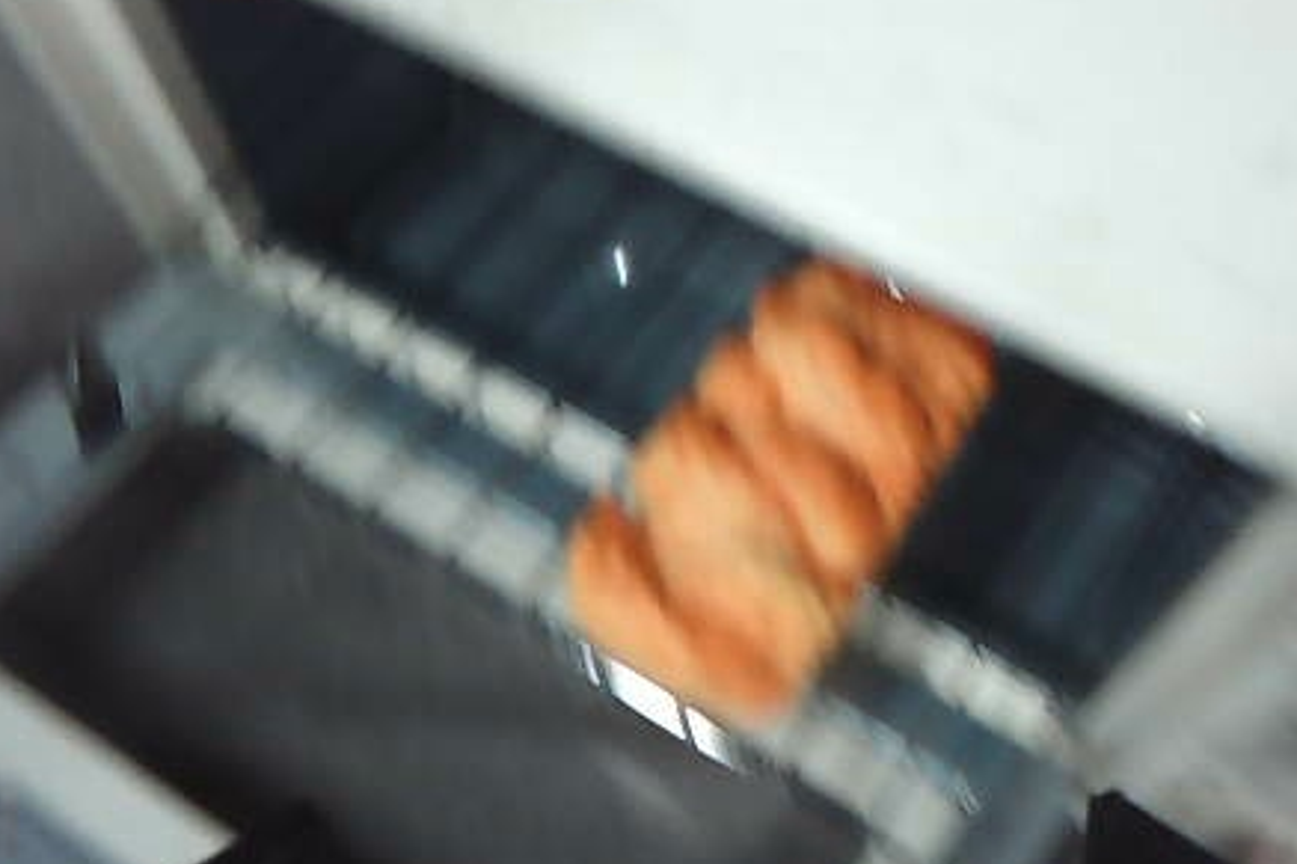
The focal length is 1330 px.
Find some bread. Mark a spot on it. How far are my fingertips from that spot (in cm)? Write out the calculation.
Where the fingertips would meet: pixel (717, 843), depth ≈ 12.3 cm
Bread: pixel (776, 491), depth ≈ 26.3 cm
Ahead = object depth - fingertip depth = 26.3 - 12.3 = 14.0 cm
Right of the fingertips ≈ 1.3 cm
Down from the fingertips ≈ -3.6 cm
Total distance = √(ahead² + right² + down²) = √(14.0² + 1.3² + (-3.6)²) = 14.5 cm
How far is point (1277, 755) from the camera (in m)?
0.237
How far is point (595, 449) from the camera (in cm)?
35.6
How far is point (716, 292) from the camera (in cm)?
39.3
